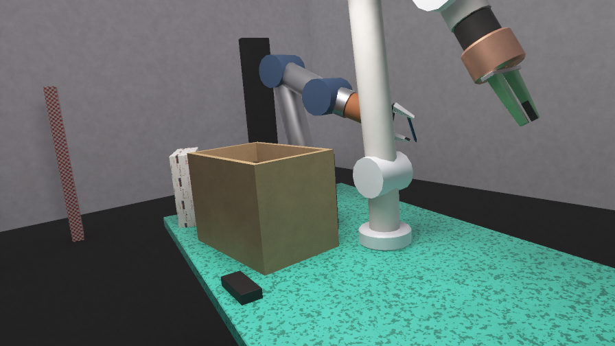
depth to the point at (495,241): 899mm.
the box at (241,287) distance from the point at (282,228): 150mm.
the box at (241,287) depth from viewpoint: 724mm.
depth reading for the point at (202,194): 972mm.
the point at (176,256)–the point at (495,241) distance: 2229mm.
